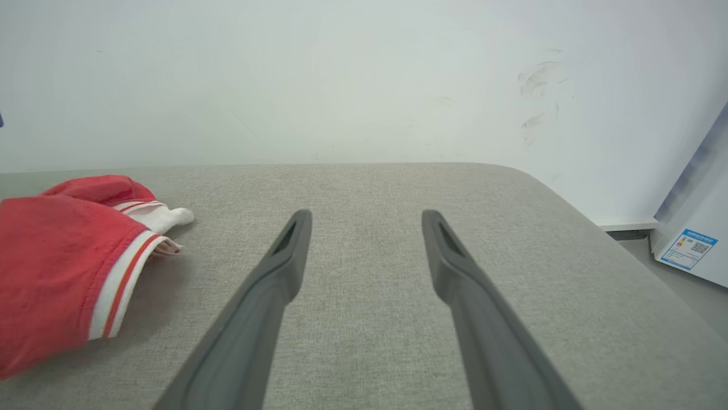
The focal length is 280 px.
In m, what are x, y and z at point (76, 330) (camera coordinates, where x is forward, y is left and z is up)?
(0.148, 0.162, -0.073)

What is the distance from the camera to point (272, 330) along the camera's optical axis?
74 mm

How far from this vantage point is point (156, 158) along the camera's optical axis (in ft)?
1.933

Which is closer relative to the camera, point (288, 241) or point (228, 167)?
point (288, 241)

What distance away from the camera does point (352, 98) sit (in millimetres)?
556

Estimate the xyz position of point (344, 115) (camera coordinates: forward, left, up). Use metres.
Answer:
(0.572, 0.038, 0.179)

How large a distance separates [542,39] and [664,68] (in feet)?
1.040

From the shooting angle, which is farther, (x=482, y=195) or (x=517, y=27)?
(x=517, y=27)

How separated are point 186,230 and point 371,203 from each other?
0.654 feet

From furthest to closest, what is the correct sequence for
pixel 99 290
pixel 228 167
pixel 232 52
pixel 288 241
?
1. pixel 232 52
2. pixel 228 167
3. pixel 99 290
4. pixel 288 241

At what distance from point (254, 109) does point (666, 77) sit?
0.899m

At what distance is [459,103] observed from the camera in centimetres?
57.8

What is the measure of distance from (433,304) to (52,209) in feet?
0.855

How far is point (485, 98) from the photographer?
0.576 metres

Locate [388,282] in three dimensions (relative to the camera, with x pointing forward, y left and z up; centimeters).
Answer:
(23.6, -2.1, -6.8)

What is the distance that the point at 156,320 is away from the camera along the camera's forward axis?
0.649 feet

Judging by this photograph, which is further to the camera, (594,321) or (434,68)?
(434,68)

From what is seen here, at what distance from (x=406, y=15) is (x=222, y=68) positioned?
0.348 meters

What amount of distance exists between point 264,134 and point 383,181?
1.055ft

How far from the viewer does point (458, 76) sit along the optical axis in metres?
0.549

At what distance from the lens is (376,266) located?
9.87 inches

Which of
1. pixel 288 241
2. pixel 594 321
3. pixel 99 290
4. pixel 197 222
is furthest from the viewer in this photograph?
pixel 197 222

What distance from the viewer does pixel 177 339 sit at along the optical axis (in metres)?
0.188
